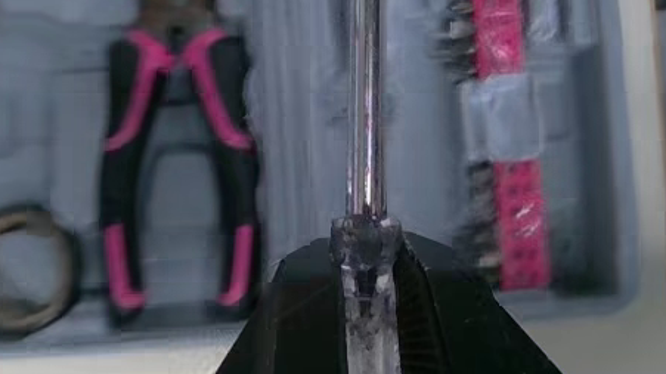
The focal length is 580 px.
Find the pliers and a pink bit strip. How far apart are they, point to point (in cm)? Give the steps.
Pliers: at (177, 33), depth ≈ 20.5 cm
Pink bit strip: at (154, 55), depth ≈ 20.2 cm
Offset in the image plane ≈ 1.1 cm
Depth offset = 20.5 − 20.2 = 0.3 cm
Total distance = √(offset in the image plane² + depth offset²) = √(1.1² + 0.3²) = 1.1 cm
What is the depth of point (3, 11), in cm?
20.2
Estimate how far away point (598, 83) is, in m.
0.222
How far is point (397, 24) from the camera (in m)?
0.215
